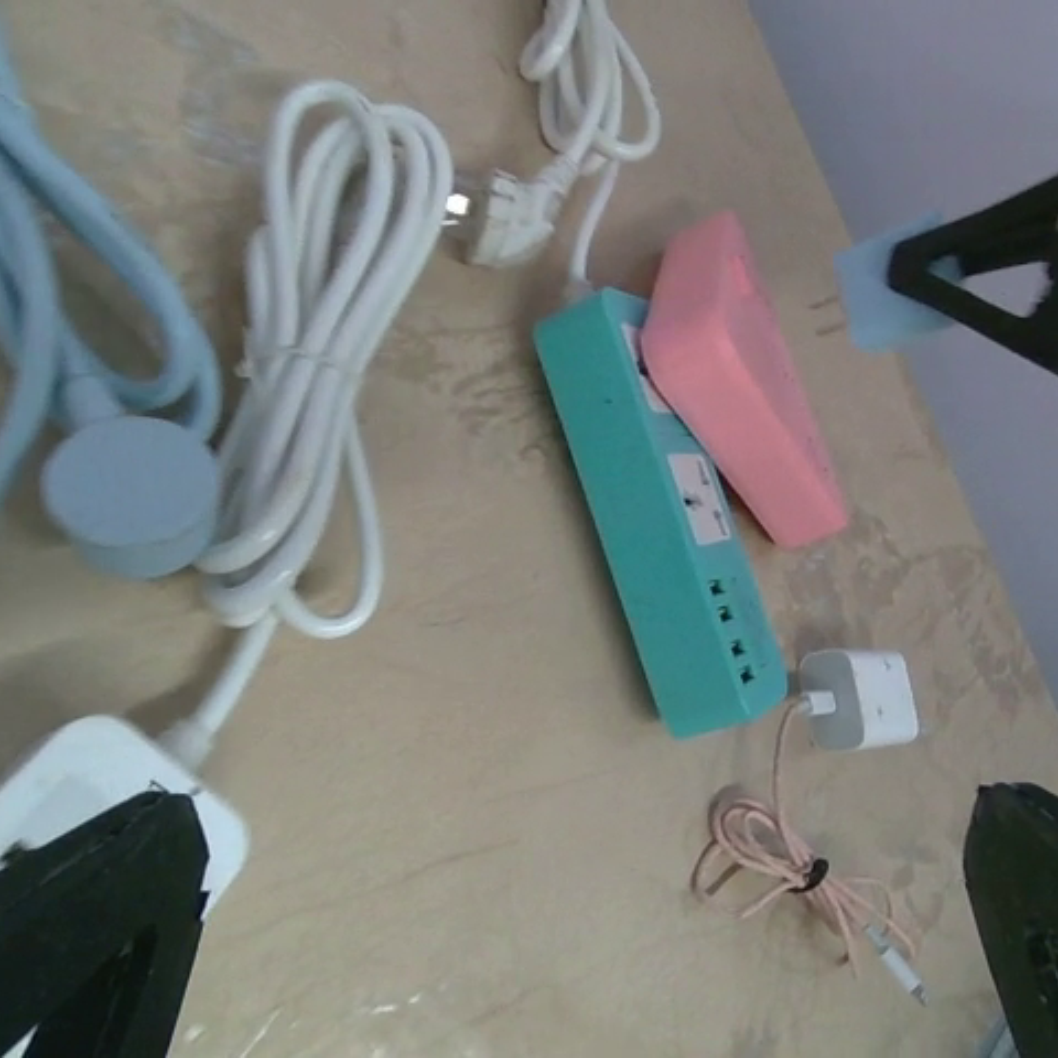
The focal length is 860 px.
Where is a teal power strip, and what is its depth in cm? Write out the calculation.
Pixel: (688, 594)
Edges: (586, 301), (733, 724)
Size in pixels = sqrt((733 - 586)^2 + (724 - 301)^2) = 448 px
Real size ≈ 15.3 cm
Depth = focal length * real size / size in pixels = 860 * 15.3 / 448 = 29.4 cm
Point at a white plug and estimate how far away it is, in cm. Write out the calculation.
Pixel: (856, 693)
Edges: (858, 651), (858, 748)
Size in pixels = 748 - 651 = 97 px
Real size ≈ 4.0 cm
Depth = focal length * real size / size in pixels = 860 * 4.0 / 97 = 35.5 cm
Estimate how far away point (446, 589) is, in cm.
27.6
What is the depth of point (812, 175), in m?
0.519
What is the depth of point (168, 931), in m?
0.088
